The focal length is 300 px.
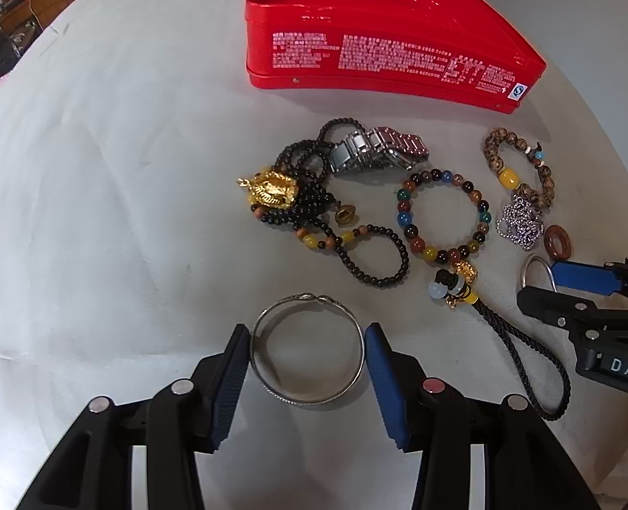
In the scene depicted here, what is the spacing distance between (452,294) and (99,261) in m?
0.185

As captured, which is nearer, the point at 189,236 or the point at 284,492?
the point at 284,492

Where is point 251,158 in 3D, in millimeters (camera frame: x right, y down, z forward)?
(-35, -55, 159)

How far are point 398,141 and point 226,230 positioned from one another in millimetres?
110

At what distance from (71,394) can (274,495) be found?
0.376ft

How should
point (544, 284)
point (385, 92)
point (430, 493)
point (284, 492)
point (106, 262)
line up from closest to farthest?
point (430, 493), point (284, 492), point (106, 262), point (544, 284), point (385, 92)

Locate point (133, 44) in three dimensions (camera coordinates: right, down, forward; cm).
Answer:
(-17.9, -21.1, 19.5)

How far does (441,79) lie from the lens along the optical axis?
18.0 centimetres

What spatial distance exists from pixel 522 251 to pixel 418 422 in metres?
0.153

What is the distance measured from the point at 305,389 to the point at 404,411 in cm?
6.0

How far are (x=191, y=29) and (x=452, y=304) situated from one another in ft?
1.043

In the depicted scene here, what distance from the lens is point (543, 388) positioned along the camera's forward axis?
0.425 ft

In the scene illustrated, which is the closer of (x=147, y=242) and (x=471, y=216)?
(x=147, y=242)

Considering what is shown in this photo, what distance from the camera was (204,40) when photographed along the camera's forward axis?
0.200 meters

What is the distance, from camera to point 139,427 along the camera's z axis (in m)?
0.062

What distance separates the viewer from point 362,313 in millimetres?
136

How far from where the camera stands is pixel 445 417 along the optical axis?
63mm

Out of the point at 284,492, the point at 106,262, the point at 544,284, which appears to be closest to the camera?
the point at 284,492

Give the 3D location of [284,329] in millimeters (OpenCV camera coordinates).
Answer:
(-13, 34, 129)

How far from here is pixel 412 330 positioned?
135mm

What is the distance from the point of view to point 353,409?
0.119 metres

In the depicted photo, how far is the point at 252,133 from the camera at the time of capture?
0.543 feet

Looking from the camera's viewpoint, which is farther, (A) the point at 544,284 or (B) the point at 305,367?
(A) the point at 544,284
